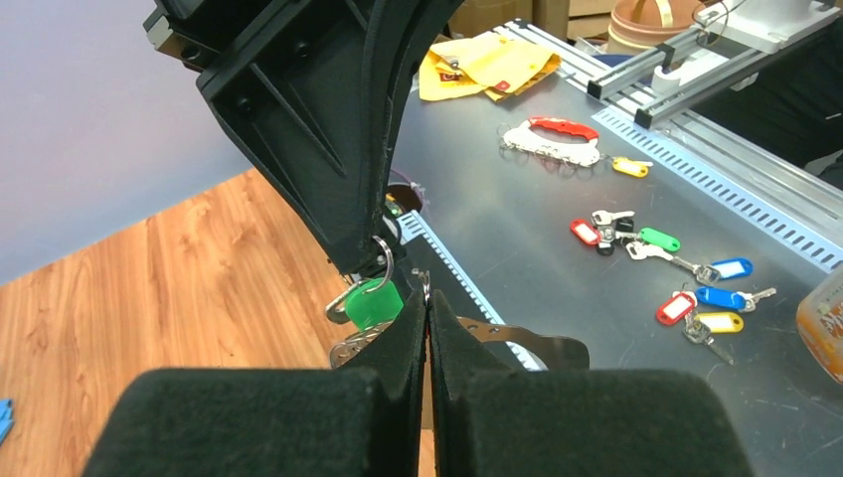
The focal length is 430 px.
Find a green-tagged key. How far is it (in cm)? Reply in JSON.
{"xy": [651, 236], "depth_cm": 54.2}
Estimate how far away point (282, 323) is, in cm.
55.9
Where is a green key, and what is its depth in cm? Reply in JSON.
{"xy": [373, 308], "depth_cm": 16.5}
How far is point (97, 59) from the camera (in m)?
0.61
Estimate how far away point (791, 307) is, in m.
0.46
